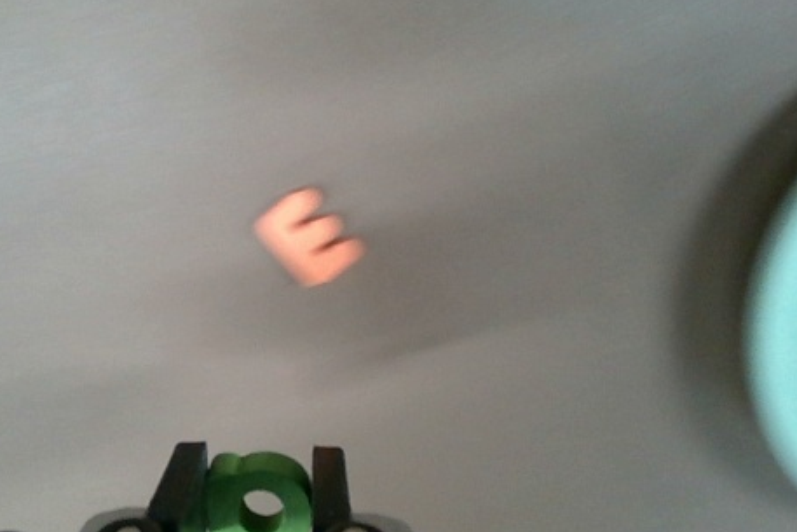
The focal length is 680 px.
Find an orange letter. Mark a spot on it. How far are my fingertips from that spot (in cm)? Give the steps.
Where the fingertips would meet: pixel (257, 503), depth ~ 16.4 cm
Orange letter: pixel (309, 232), depth ~ 23.4 cm
Ahead = object depth - fingertip depth = 23.4 - 16.4 = 7.0 cm
Right of the fingertips ~ 1.4 cm
Down from the fingertips ~ -6.8 cm
Distance = sqrt(ahead**2 + right**2 + down**2) = sqrt(7.0**2 + 1.4**2 + (-6.8)**2) = 9.9 cm
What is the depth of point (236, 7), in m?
0.22
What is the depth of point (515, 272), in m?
0.25
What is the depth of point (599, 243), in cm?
24.5
